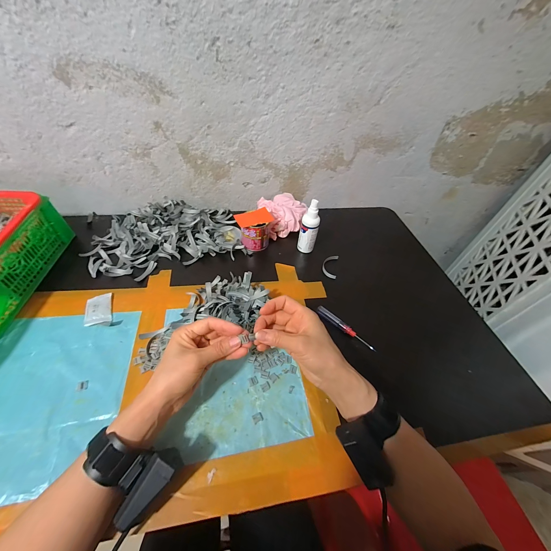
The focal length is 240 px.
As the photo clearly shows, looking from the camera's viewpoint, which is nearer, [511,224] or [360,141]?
[360,141]

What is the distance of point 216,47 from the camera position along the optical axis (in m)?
0.417

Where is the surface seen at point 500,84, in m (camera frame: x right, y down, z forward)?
(0.509, -0.432, 0.535)

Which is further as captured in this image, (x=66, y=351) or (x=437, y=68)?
(x=437, y=68)

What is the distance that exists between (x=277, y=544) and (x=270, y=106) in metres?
0.853

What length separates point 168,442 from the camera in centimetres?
30.7

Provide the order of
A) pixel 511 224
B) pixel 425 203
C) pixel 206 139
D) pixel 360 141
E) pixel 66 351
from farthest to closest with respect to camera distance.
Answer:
pixel 425 203, pixel 511 224, pixel 360 141, pixel 206 139, pixel 66 351

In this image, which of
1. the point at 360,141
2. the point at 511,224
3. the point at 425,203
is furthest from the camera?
the point at 425,203

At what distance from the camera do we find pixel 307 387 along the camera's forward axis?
0.367 meters

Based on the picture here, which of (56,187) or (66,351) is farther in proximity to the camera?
(56,187)

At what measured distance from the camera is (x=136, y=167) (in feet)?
1.779

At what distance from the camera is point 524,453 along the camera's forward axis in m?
0.625

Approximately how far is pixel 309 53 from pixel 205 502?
71.5 cm

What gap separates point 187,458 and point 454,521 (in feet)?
1.018

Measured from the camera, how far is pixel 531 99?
566 millimetres

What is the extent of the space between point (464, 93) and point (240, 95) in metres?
0.500

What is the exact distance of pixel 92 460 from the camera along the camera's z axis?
0.237m

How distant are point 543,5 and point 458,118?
18.7 centimetres

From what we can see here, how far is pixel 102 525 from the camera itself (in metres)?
0.239

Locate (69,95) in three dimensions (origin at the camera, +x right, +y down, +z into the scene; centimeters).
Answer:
(-37.8, -33.1, 43.4)

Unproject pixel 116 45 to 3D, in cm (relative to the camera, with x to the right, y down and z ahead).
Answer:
(-26.7, -38.7, 39.8)

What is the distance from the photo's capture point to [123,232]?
538 mm

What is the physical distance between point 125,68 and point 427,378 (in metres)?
0.929
